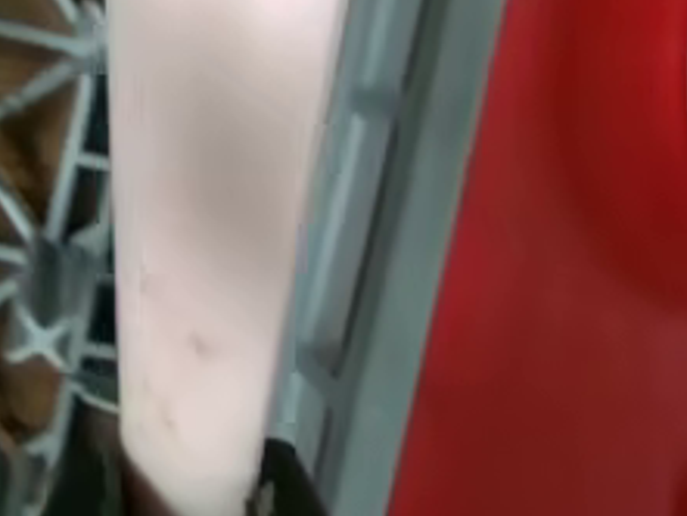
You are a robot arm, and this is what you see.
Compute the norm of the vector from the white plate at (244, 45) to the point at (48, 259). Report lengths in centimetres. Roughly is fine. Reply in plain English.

Roughly 17 centimetres.

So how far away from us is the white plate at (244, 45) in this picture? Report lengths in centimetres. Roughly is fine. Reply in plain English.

7 centimetres or so.

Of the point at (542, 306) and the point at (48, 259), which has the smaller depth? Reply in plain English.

It's the point at (48, 259).

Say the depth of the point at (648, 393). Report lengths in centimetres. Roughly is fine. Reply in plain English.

Looks like 30 centimetres.

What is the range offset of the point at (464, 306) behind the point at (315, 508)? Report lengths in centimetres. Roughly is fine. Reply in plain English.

Roughly 20 centimetres farther from the camera.

